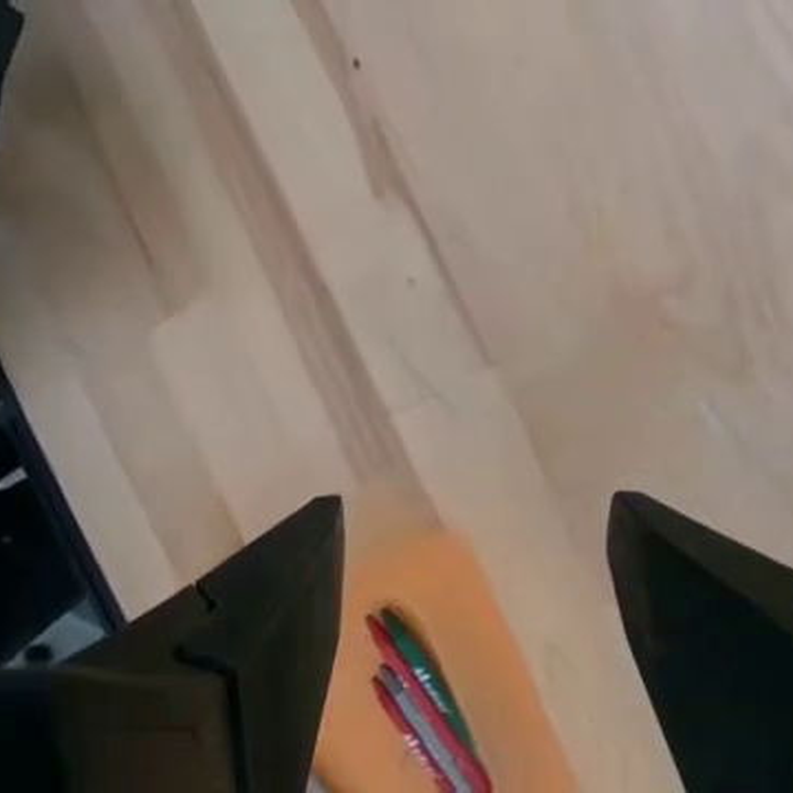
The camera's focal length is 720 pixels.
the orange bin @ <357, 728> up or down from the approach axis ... down
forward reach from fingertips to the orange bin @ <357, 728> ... 15 cm
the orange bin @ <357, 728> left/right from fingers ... 3 cm left
